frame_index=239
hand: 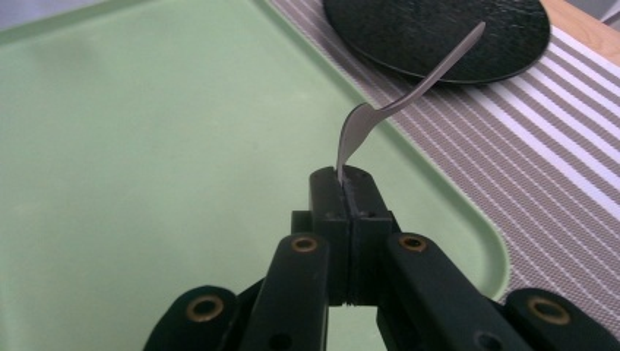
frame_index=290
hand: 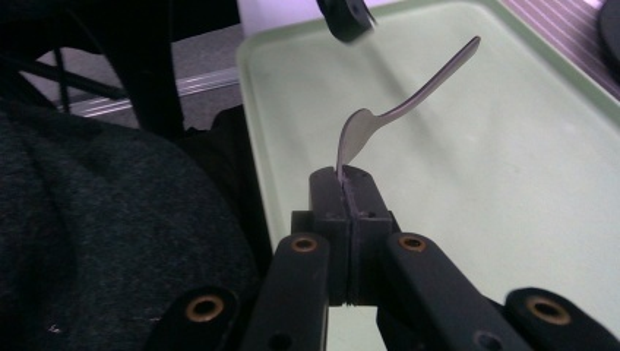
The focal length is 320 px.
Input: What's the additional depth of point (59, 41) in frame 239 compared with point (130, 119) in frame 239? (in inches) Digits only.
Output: 1.5
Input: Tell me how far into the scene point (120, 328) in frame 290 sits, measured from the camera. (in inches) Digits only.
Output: 6.4
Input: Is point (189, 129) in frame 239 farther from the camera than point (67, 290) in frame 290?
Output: Yes.
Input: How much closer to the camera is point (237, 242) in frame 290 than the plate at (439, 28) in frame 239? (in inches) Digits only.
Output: 2.4
